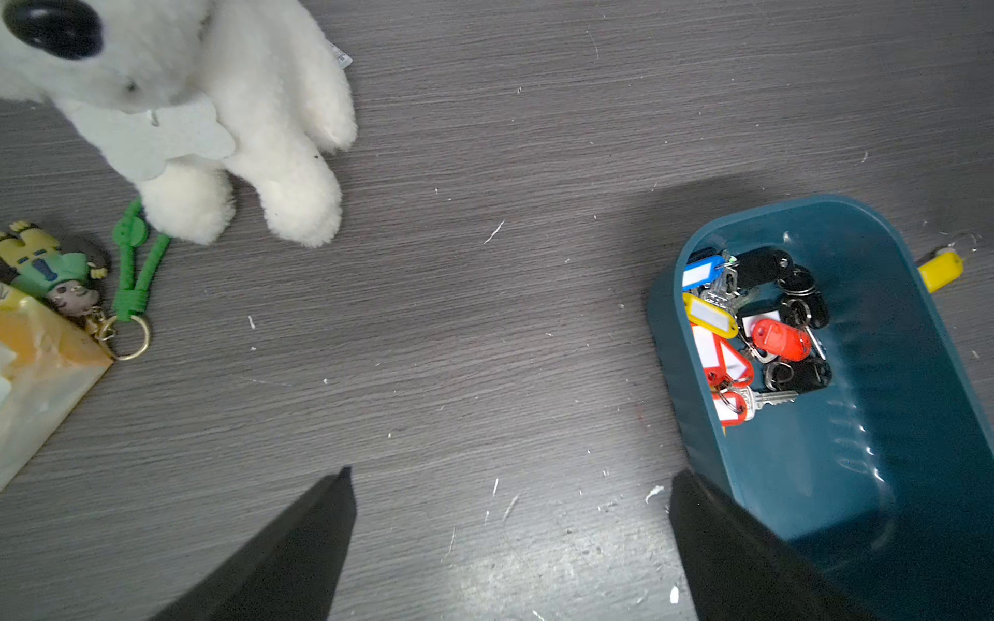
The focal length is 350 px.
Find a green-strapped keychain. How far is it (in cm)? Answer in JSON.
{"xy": [129, 305], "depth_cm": 24.1}
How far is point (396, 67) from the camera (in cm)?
30.0
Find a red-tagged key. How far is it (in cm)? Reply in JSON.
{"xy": [778, 339], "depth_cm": 25.9}
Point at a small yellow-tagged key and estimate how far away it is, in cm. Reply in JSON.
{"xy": [705, 313], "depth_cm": 25.7}
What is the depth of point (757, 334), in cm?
26.1
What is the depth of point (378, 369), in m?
0.25
